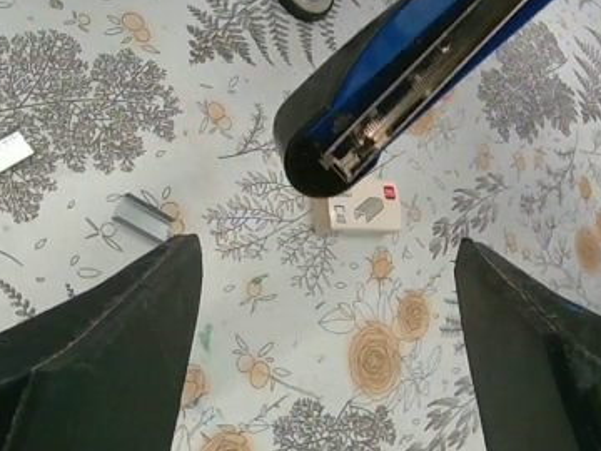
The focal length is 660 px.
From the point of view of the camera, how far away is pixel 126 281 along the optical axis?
0.378ft

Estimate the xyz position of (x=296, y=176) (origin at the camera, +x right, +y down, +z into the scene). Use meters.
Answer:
(-0.001, -0.014, 0.191)

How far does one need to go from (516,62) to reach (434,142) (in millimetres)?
143

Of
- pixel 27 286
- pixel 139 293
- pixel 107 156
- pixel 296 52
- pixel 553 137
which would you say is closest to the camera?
pixel 139 293

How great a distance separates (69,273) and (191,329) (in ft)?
0.514

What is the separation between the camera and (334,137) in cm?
18.6

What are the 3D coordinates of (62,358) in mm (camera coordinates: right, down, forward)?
(-29, 16, 83)

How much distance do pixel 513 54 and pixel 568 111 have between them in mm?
82

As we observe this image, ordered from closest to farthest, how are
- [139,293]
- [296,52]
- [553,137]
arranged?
[139,293], [296,52], [553,137]

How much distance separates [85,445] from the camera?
8.7cm

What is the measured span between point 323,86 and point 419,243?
0.240 metres

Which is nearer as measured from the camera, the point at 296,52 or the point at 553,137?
the point at 296,52

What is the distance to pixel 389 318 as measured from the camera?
390mm

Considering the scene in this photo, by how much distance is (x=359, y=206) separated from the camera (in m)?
0.369

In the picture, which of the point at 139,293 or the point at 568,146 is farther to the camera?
the point at 568,146

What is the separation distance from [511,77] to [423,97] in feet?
1.199

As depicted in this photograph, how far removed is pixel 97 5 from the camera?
1.021 feet

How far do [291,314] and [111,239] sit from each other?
10.3 centimetres

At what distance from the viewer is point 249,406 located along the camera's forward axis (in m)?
0.325

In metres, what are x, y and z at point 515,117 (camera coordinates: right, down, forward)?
(0.171, -0.086, 0.508)

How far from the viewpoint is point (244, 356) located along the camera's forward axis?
12.88 inches

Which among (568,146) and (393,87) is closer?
(393,87)

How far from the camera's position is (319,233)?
36.5 centimetres
